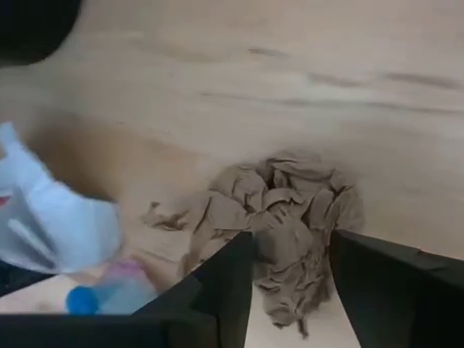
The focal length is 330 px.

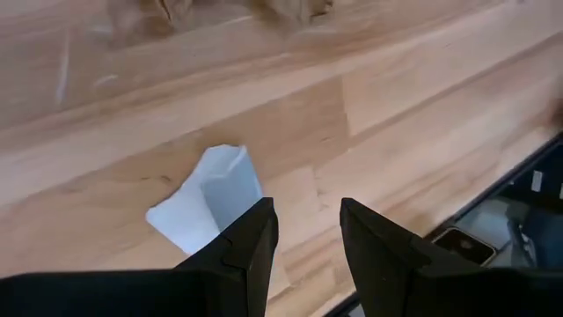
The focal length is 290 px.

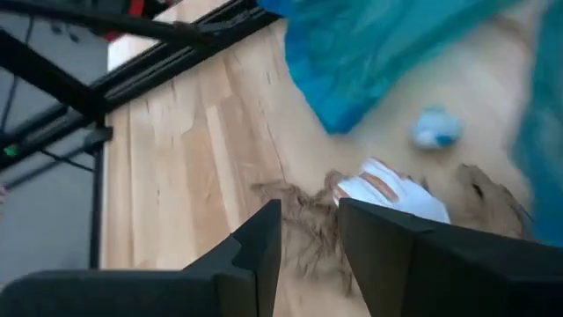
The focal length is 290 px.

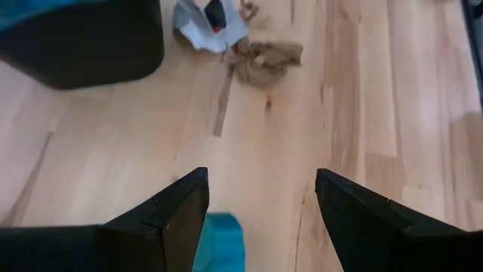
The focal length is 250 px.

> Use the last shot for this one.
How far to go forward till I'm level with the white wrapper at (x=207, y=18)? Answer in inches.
For the fingertips to be even with the white wrapper at (x=207, y=18), the arm must advance 9.9 in.
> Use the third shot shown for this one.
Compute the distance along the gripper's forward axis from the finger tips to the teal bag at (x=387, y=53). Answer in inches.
In the gripper's forward direction, the gap from the tips to the teal bag at (x=387, y=53) measures 7.2 in.
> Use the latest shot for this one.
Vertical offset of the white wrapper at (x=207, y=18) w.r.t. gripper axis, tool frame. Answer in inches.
The vertical component of the white wrapper at (x=207, y=18)'s offset from the gripper axis, in the wrist image, is 3.7 in up.
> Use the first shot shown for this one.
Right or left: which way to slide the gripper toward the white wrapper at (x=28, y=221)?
To reach the white wrapper at (x=28, y=221), the hand has to go left.
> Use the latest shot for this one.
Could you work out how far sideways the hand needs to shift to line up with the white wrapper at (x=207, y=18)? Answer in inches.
Compared with the fingertips, the white wrapper at (x=207, y=18) sits off to the side by 2.2 in to the left.
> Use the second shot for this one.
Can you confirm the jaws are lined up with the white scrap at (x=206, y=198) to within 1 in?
No
